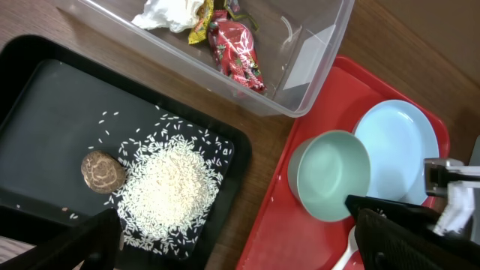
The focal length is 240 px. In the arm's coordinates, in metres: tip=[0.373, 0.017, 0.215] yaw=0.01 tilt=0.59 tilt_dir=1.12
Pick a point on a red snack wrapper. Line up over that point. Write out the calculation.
Red snack wrapper: pixel (230, 37)
Spot straight below the gripper: (189, 173)
Gap right in the picture ≈ 0.043 m
Gap up in the picture ≈ 0.168 m
Picture right, in the arm's axes = (cos(yaw), sin(yaw)) = (cos(0.01), sin(0.01)) = (1.000, 0.010)
Picture up, in the arm's axes = (-sin(yaw), cos(yaw)) = (-0.010, 1.000)
Move = gap right * picture right + gap up * picture up = 0.043 * (1.000, 0.010) + 0.168 * (-0.010, 1.000) = (0.041, 0.168) m
Goal = tip + move = (0.373, 0.017) + (0.041, 0.168) = (0.414, 0.185) m
Distance to move = sqrt(0.041^2 + 0.168^2) = 0.173 m
Already lined up (within 0.02 m)? 0.173 >= 0.02, so no
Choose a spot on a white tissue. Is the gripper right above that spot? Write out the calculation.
White tissue: pixel (167, 13)
Spot straight below the gripper: (189, 173)
Gap right in the picture ≈ -0.032 m
Gap up in the picture ≈ 0.189 m
Picture right, in the arm's axes = (cos(yaw), sin(yaw)) = (cos(0.01), sin(0.01)) = (1.000, 0.010)
Picture up, in the arm's axes = (-sin(yaw), cos(yaw)) = (-0.010, 1.000)
Move = gap right * picture right + gap up * picture up = -0.032 * (1.000, 0.010) + 0.189 * (-0.010, 1.000) = (-0.034, 0.189) m
Goal = tip + move = (0.373, 0.017) + (-0.034, 0.189) = (0.339, 0.206) m
Distance to move = sqrt((-0.034)^2 + 0.189^2) = 0.192 m
Lined up (within 0.02 m)? 0.192 >= 0.02, so no
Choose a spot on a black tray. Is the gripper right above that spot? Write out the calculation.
Black tray: pixel (50, 115)
Spot straight below the gripper: (189, 173)
Gap right in the picture ≈ -0.154 m
Gap up in the picture ≈ 0.066 m
Picture right, in the arm's axes = (cos(yaw), sin(yaw)) = (cos(0.01), sin(0.01)) = (1.000, 0.010)
Picture up, in the arm's axes = (-sin(yaw), cos(yaw)) = (-0.010, 1.000)
Move = gap right * picture right + gap up * picture up = -0.154 * (1.000, 0.010) + 0.066 * (-0.010, 1.000) = (-0.155, 0.064) m
Goal = tip + move = (0.373, 0.017) + (-0.155, 0.064) = (0.218, 0.081) m
Distance to move = sqrt((-0.155)^2 + 0.064^2) = 0.168 m
Lined up (within 0.02 m)? 0.168 >= 0.02, so no
